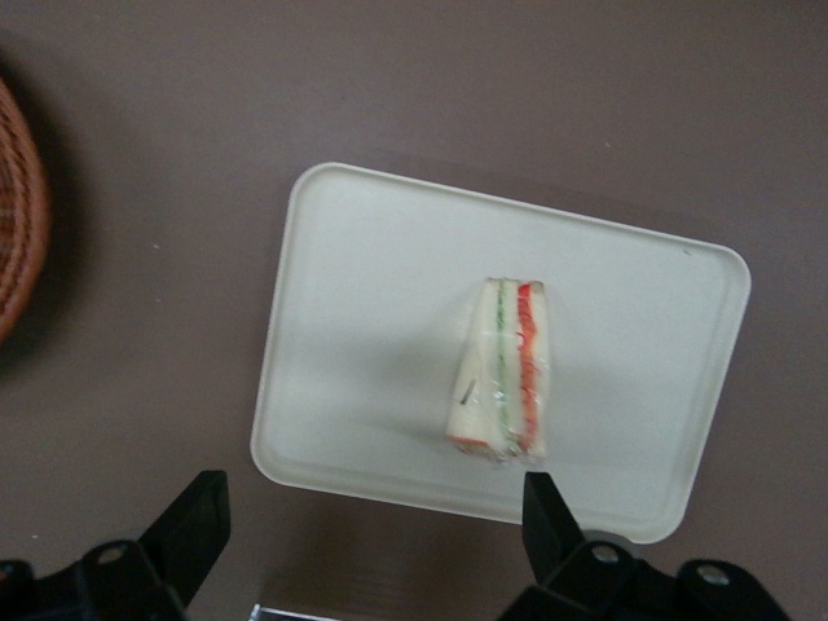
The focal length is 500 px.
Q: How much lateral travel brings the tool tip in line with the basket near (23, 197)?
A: 25.3 cm left
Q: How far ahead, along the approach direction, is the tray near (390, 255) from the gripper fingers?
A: 25.3 cm
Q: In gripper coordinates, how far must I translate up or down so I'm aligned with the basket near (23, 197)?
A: 10.3 cm up
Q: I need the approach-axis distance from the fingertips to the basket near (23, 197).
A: 19.6 cm
